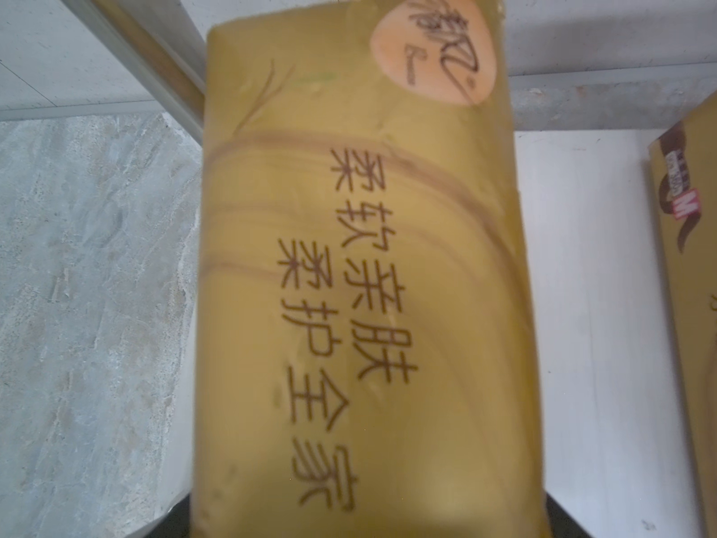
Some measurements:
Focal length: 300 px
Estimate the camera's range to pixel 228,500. 5.1 centimeters
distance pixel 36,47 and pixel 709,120 42.9 centimeters
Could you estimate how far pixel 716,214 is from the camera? 10.0 centimeters
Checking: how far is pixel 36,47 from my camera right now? 25.9 centimeters
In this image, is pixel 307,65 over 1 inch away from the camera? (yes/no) yes
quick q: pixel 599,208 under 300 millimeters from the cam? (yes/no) yes
